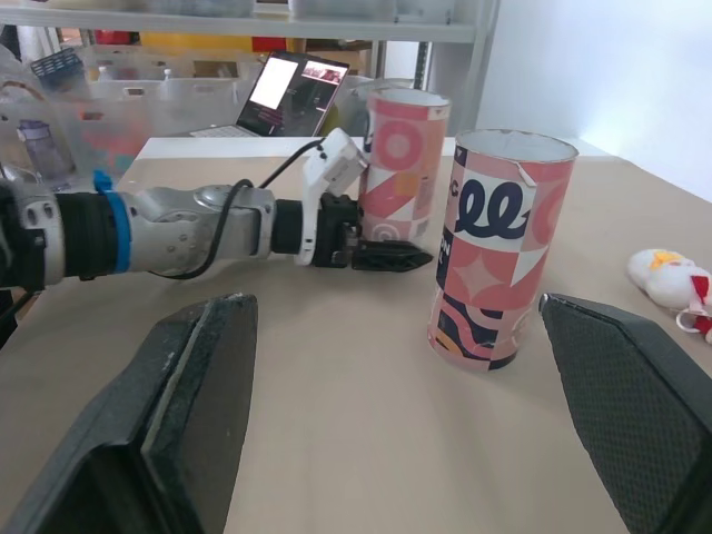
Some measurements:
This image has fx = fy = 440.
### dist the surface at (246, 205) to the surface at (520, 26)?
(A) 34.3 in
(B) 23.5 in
A

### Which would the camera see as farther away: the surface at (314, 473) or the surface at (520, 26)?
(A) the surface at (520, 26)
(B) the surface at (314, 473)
A

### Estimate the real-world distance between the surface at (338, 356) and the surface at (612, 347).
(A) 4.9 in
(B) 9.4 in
B

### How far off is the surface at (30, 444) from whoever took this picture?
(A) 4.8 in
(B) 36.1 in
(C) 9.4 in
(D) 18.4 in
C

